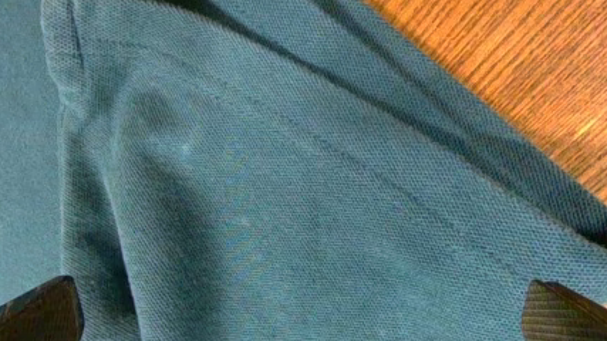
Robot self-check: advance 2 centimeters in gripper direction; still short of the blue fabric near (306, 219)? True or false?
true
